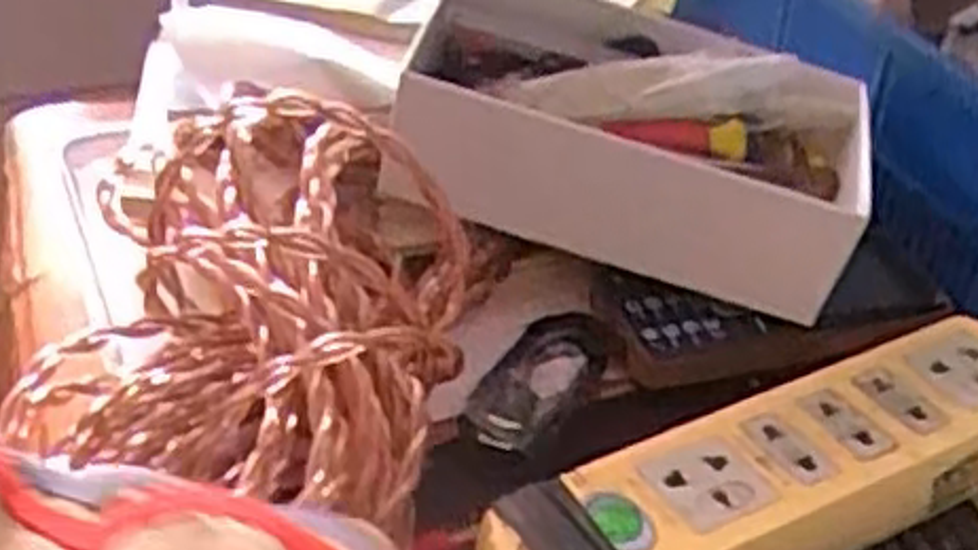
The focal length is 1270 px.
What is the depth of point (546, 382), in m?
0.453
